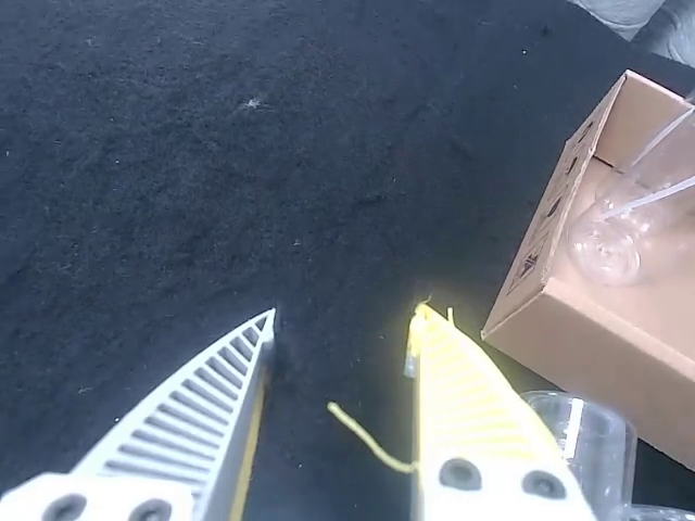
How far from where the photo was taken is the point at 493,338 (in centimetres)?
20.5

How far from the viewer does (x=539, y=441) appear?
8.6 cm

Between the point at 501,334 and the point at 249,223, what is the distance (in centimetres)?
11.9

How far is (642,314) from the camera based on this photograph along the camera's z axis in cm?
23.3

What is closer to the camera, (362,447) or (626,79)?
(362,447)

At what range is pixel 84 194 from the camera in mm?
220

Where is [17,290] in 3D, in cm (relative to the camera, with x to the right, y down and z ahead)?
(-12.3, 1.3, 19.2)

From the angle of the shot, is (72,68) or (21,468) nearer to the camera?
(21,468)

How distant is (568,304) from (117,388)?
0.528 feet

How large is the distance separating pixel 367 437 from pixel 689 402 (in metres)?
0.111

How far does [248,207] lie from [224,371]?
132 mm

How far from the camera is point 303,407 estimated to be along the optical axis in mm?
186

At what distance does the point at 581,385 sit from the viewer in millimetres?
192

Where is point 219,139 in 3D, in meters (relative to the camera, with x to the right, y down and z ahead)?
(-0.058, -0.059, 0.250)

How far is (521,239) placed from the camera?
24.7 cm

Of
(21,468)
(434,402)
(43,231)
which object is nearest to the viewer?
(434,402)

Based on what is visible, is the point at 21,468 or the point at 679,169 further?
the point at 679,169

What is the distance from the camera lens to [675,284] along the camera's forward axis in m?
0.246

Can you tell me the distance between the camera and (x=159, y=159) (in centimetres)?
23.7

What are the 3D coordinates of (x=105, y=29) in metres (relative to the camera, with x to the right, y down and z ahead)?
(-0.129, -0.128, 0.280)

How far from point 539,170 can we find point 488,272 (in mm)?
81

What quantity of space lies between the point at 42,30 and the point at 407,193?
219mm

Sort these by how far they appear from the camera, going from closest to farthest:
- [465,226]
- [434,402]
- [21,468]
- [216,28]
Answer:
[434,402], [21,468], [465,226], [216,28]
